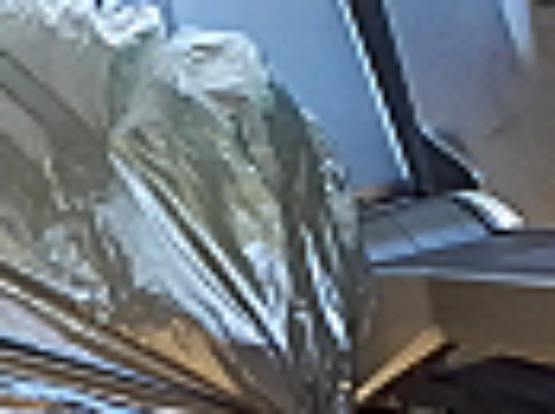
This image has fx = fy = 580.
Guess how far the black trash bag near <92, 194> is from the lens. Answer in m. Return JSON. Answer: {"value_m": 0.143}
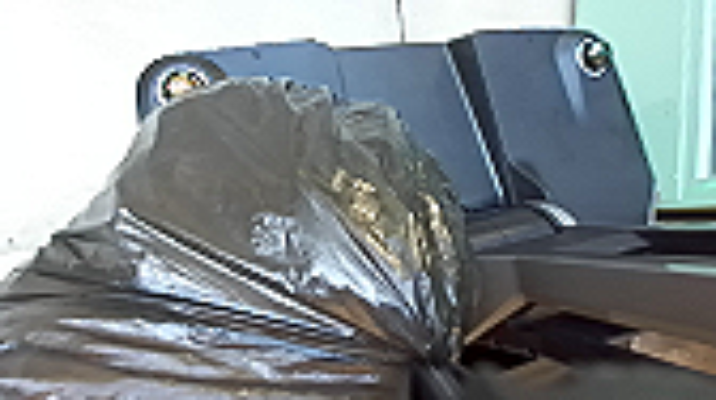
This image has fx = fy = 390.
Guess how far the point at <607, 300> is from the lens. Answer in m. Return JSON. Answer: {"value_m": 0.199}
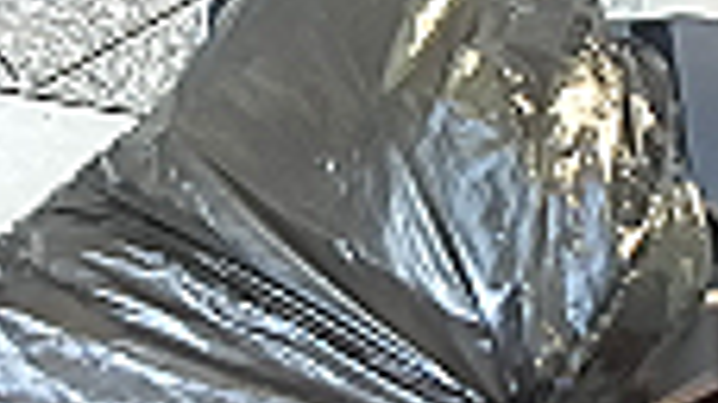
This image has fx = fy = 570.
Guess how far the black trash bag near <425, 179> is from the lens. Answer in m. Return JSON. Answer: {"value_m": 0.136}
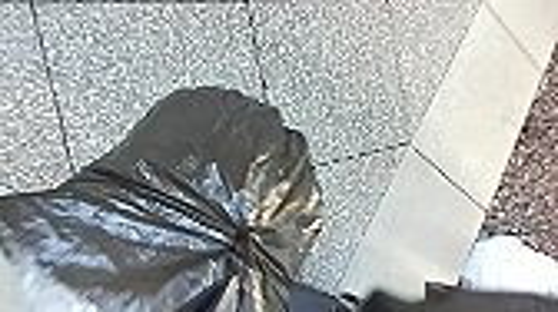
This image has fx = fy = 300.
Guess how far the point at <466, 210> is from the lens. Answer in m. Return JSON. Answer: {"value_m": 1.382}
